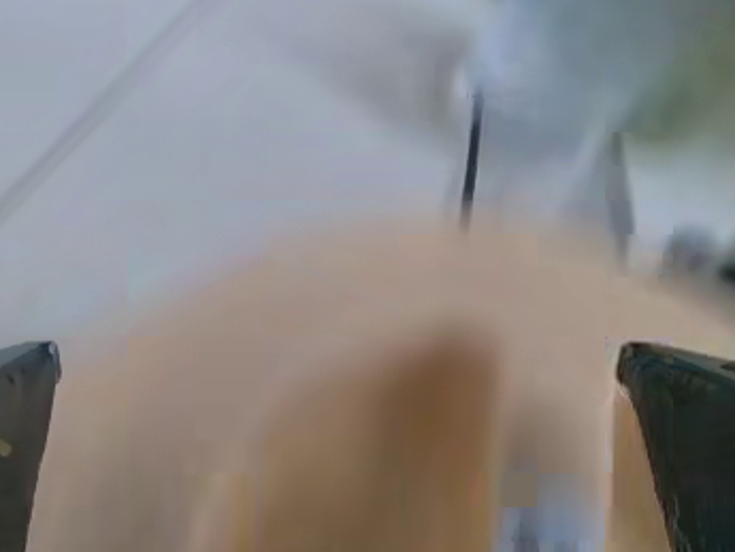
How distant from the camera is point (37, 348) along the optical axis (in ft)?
0.303

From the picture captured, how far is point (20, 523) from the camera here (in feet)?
0.262

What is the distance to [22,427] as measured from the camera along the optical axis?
0.083m

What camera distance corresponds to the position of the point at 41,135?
0.345 m

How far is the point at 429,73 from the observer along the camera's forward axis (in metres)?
0.464

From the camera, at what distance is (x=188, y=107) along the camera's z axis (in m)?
0.385

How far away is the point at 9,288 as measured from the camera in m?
0.294

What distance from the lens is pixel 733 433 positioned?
87 millimetres
